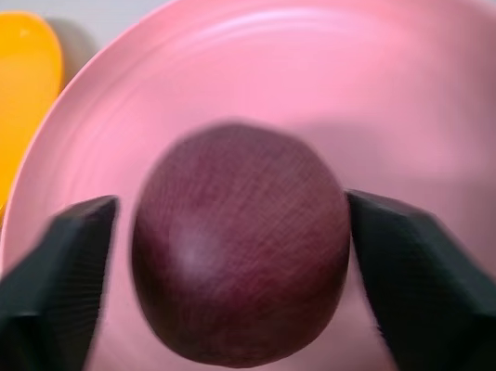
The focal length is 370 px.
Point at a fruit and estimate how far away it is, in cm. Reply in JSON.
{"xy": [240, 257], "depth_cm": 7.3}
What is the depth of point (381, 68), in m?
0.135
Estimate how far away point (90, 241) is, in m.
0.081
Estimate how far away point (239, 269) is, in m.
0.073
